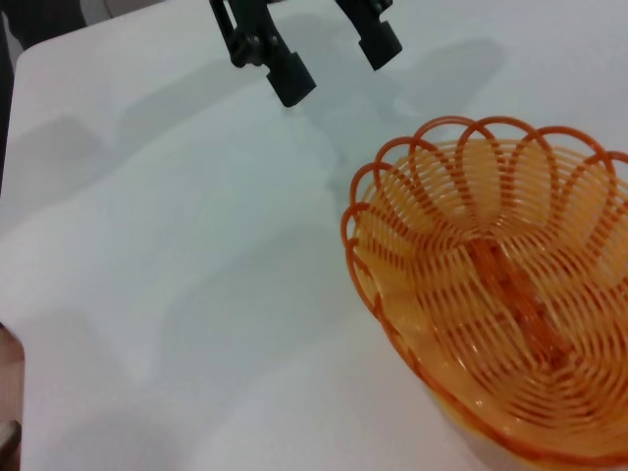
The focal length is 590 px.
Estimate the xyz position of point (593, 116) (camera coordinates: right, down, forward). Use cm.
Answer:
(17.8, -7.9, 39.3)

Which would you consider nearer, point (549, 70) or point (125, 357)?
point (125, 357)

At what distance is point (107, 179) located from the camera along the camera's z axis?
0.44 meters

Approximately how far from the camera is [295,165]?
412 millimetres

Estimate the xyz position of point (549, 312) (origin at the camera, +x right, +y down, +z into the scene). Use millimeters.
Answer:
(105, 35, 275)

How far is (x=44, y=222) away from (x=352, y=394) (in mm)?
260

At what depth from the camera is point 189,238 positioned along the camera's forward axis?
1.237 feet

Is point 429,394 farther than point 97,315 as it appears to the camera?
No

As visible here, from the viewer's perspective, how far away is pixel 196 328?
324 mm

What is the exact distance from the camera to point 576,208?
0.941 ft

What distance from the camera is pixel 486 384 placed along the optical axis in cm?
25.3

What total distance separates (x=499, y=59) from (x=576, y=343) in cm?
27.0

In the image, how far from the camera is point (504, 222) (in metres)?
0.31

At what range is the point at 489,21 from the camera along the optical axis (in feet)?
1.66

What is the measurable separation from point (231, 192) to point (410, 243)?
0.15 m

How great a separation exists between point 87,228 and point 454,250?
0.25m

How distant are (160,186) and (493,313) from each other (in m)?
0.25

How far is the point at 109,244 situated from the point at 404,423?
225mm

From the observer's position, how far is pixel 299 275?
0.34 meters

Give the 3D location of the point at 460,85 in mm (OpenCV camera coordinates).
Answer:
(104, -113, 445)

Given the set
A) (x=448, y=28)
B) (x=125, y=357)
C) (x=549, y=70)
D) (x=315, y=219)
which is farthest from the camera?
(x=448, y=28)

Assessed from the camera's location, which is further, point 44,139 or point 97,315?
point 44,139

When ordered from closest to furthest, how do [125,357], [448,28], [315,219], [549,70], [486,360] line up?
[486,360], [125,357], [315,219], [549,70], [448,28]
